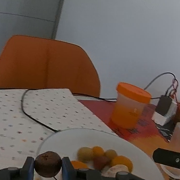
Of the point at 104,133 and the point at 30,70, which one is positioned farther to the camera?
the point at 30,70

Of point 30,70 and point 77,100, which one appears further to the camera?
point 30,70

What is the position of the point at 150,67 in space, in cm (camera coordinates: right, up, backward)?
(33.2, 13.0, -95.1)

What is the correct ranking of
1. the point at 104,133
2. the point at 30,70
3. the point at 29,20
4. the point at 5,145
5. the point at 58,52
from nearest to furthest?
the point at 5,145 → the point at 104,133 → the point at 30,70 → the point at 58,52 → the point at 29,20

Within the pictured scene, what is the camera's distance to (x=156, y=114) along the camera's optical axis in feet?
2.073

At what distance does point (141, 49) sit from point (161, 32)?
164mm

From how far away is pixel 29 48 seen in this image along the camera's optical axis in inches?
27.32

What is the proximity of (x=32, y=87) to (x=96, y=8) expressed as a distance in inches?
35.78

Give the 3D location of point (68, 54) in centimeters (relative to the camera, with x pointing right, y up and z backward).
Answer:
(-9.4, 16.3, -80.9)

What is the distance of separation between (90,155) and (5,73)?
468 mm

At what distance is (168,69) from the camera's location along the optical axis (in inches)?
33.71

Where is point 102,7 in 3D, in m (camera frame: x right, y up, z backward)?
(0.115, 0.610, -1.242)

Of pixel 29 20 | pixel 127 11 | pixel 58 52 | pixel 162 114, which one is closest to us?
pixel 162 114

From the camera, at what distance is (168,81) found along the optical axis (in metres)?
0.861

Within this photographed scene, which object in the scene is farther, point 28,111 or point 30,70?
point 30,70

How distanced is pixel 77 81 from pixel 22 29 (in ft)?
3.449

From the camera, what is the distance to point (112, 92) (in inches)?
46.30

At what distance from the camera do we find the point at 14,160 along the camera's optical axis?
0.236m

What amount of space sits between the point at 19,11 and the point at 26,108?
1.378m

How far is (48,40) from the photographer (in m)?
0.784

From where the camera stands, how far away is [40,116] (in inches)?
15.31

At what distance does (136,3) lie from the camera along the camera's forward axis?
99.5cm

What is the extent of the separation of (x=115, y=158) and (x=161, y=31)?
0.820 m
